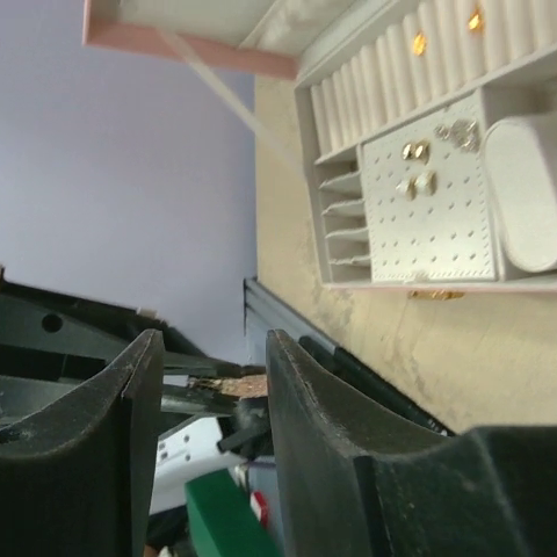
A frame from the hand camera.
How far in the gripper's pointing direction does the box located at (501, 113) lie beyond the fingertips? Close to 5.5 inches.
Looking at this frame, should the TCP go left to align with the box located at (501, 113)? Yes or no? No
